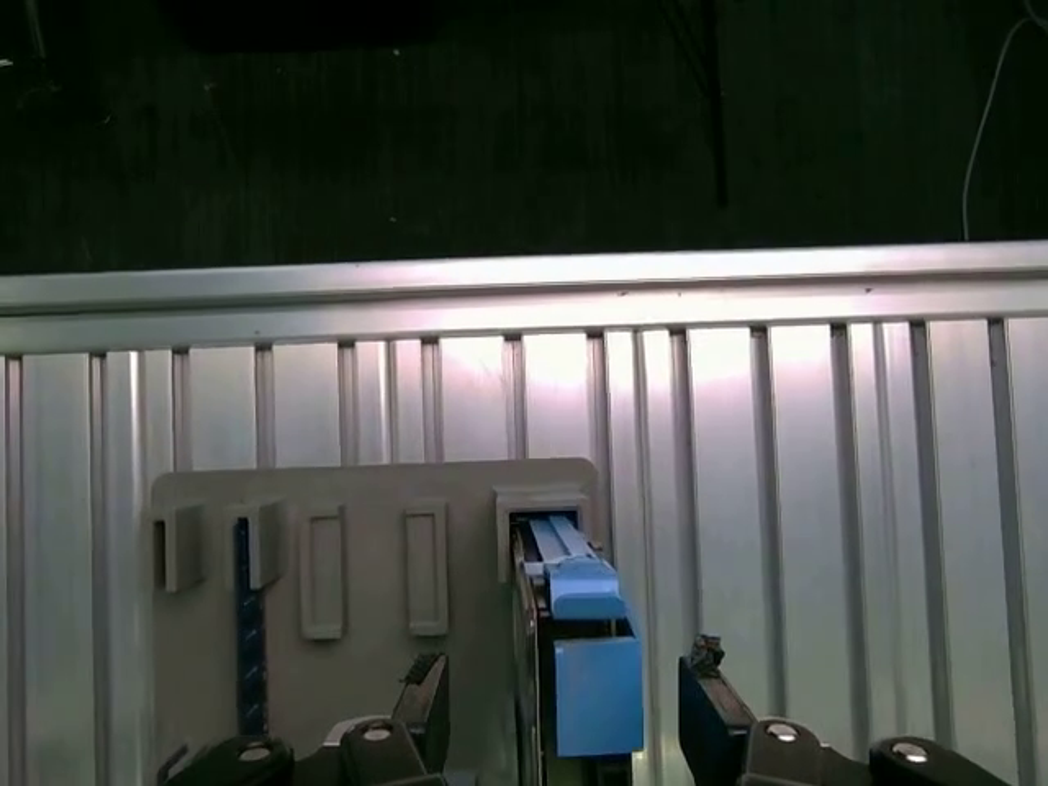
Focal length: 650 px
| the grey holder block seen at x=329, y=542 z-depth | 11.4 inches |
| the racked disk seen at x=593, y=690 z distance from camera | 5.8 inches |
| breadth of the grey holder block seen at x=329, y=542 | 0.8 inches |
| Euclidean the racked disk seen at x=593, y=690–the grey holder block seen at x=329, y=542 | 6.8 inches |
